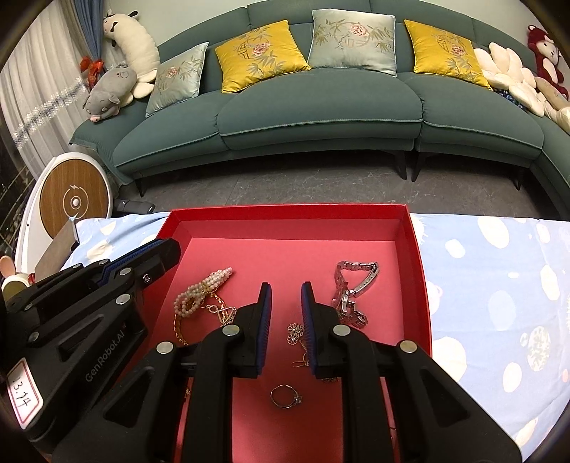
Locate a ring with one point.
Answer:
(285, 396)

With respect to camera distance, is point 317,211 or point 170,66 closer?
point 317,211

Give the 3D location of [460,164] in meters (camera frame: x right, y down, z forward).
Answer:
(0.865, -0.331, 0.792)

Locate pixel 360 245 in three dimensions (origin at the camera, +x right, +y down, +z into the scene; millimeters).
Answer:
(72, 14, 203)

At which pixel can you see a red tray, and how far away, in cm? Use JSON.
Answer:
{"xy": [413, 246], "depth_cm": 14.6}

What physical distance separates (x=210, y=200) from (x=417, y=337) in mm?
975

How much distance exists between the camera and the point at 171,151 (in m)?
0.766

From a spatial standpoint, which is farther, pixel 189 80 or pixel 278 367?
pixel 189 80

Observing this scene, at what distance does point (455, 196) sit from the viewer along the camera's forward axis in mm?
681

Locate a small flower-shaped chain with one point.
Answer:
(294, 333)

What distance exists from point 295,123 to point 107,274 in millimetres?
659

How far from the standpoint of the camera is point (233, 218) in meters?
0.216

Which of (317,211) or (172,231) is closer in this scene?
(317,211)

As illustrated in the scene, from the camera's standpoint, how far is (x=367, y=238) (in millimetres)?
202

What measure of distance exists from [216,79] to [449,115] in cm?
110.8

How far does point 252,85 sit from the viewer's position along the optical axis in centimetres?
81.8

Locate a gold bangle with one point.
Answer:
(176, 326)

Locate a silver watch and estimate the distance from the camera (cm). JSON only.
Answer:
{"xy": [350, 291], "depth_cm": 16.7}

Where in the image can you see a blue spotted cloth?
(498, 285)

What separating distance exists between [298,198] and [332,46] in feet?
2.416

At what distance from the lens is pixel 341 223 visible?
7.65 inches

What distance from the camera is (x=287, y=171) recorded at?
3.191 feet

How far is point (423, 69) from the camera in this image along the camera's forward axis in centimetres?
62.7
